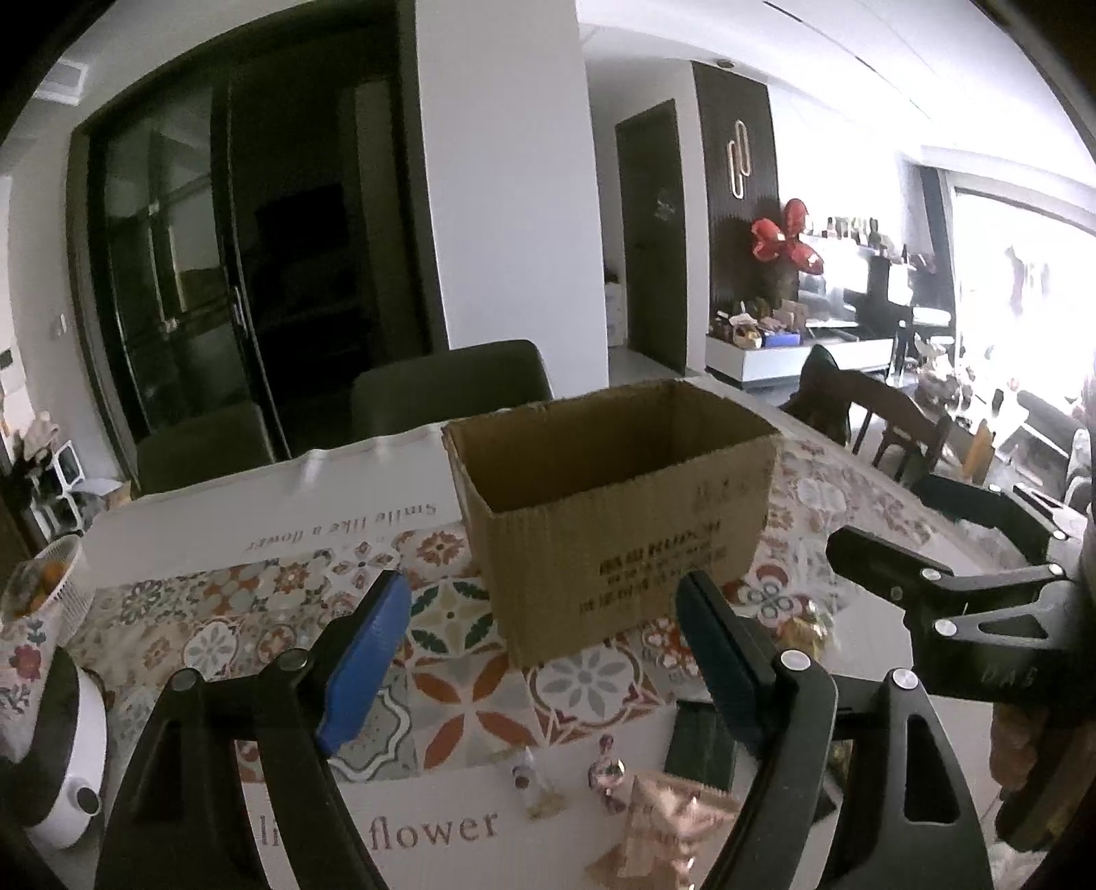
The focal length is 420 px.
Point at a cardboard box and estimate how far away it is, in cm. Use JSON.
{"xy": [595, 498], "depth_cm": 23.7}
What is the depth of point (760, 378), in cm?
229.7
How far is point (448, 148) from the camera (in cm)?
105.8
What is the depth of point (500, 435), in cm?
35.8
